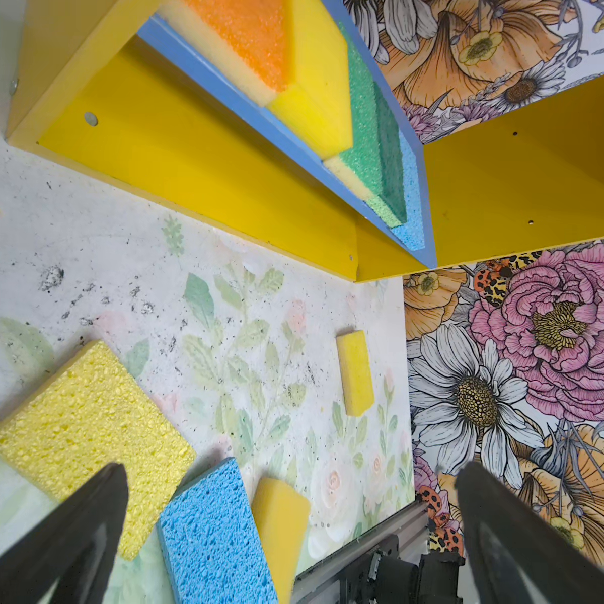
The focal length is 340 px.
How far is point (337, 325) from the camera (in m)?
0.54
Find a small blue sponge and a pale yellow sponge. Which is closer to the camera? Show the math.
Small blue sponge: at (214, 554), depth ~ 27.6 cm
Pale yellow sponge: at (352, 343), depth ~ 53.9 cm
Depths: 27.6 < 53.9
Closer: small blue sponge
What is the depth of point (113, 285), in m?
0.26
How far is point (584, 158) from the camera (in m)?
0.44
